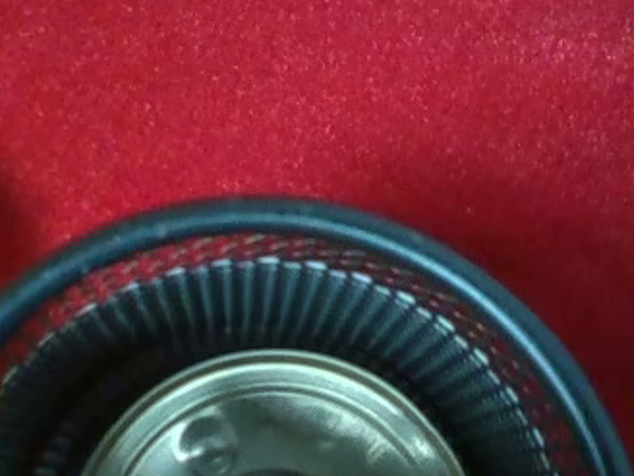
the spot at [437, 219] observed depth: 235 mm
the spot at [321, 233] observed depth: 143 mm
the spot at [26, 91] observed depth: 235 mm
the spot at [321, 115] observed depth: 237 mm
the spot at [573, 171] observed depth: 237 mm
the spot at [145, 86] observed depth: 237 mm
the spot at [486, 24] range from camera: 242 mm
